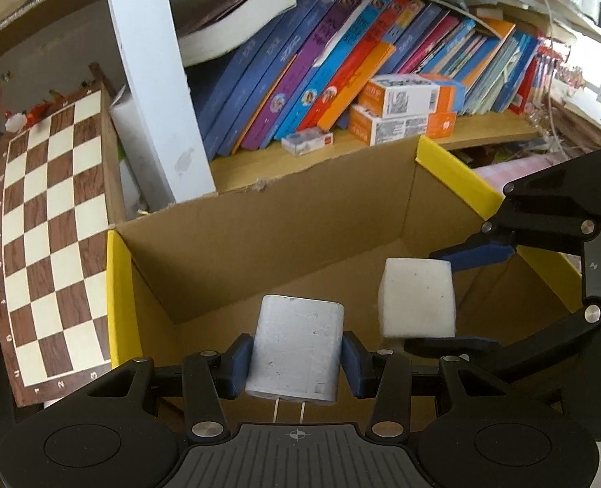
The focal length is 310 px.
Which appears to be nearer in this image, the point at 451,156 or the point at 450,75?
the point at 451,156

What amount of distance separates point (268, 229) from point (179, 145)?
0.347ft

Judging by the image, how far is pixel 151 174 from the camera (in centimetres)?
30.9

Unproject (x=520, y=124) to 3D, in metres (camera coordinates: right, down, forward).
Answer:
(0.419, -0.238, 0.445)

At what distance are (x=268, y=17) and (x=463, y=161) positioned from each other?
1.538 ft

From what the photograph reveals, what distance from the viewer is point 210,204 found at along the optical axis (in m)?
0.183

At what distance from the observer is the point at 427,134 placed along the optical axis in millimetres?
363

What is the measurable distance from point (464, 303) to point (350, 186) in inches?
5.42

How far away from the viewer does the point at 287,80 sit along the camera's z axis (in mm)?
311

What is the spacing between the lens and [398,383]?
0.080 m

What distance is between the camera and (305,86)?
1.057ft

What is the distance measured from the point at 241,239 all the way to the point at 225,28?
18.5 centimetres

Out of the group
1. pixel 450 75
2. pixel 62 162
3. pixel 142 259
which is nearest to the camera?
pixel 142 259

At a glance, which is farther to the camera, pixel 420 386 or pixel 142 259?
pixel 142 259

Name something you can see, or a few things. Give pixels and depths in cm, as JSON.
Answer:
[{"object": "cardboard box", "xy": [257, 236], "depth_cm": 21.7}, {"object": "chessboard", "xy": [47, 228], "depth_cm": 18.8}, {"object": "white charger", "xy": [296, 352], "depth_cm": 13.5}, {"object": "white shelf post", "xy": [154, 84], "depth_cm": 18.7}]

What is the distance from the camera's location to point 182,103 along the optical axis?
207 millimetres

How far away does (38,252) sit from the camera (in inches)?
7.18

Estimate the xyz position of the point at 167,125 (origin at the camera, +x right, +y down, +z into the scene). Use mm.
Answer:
(-104, -95, 214)
